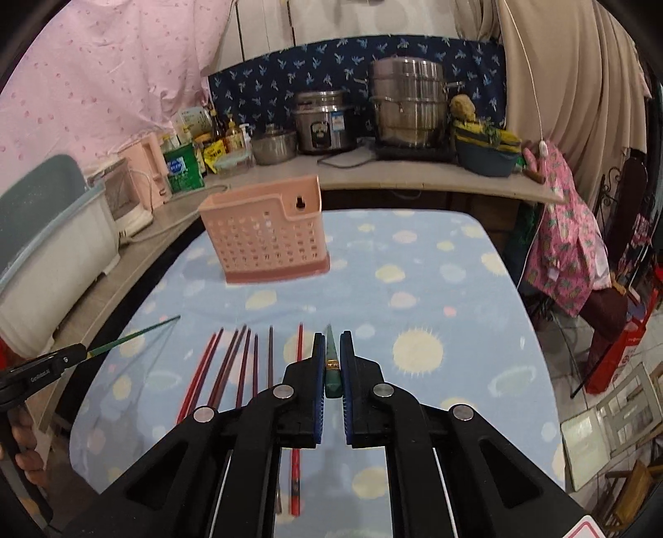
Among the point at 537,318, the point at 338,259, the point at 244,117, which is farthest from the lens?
the point at 244,117

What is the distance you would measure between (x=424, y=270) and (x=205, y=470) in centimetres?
39.6

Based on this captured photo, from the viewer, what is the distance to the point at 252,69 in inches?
34.82

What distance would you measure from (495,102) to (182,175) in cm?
126.3

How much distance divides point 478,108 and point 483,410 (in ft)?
3.747

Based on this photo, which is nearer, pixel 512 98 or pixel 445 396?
pixel 445 396

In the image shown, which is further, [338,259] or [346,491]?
[338,259]

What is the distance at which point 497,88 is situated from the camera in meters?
0.690

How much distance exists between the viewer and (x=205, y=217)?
350 millimetres

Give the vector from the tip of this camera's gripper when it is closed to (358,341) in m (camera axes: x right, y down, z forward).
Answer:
(0.030, 0.041, 0.179)

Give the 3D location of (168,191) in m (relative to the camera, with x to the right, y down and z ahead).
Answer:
(-0.560, -0.294, 0.708)

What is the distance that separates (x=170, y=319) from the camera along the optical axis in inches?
14.66

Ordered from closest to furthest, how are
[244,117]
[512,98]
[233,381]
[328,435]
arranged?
[328,435] < [233,381] < [512,98] < [244,117]

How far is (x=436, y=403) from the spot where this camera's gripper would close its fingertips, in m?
0.175

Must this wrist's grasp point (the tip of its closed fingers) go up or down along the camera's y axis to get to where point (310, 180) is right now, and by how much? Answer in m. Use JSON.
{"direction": "up", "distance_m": 0.187}

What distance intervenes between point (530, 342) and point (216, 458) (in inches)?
14.12

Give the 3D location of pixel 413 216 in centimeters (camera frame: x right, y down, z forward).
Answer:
(17.7, -13.6, 53.5)

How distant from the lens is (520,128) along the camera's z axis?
0.738 m

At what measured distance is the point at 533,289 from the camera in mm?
808

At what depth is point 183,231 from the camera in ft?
1.842

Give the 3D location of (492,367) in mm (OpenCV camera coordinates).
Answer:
(187, 105, 246)

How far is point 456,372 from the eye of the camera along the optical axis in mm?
253

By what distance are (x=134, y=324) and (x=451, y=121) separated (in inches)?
45.43

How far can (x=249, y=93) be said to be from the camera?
0.984 metres

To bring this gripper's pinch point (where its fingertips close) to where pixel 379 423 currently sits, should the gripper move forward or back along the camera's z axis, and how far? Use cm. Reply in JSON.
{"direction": "back", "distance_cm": 6.8}

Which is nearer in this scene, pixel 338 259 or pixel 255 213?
pixel 255 213

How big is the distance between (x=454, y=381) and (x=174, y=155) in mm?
947
